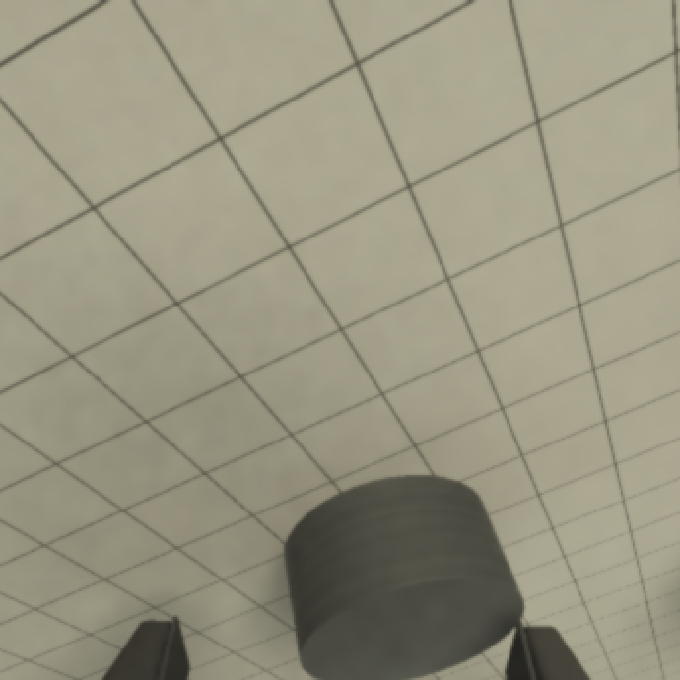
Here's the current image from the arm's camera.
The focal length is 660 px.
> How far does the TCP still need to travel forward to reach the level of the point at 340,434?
0.013 metres
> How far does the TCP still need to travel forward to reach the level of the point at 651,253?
0.017 metres
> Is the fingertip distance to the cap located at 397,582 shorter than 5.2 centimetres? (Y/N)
Y
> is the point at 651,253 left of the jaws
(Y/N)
N
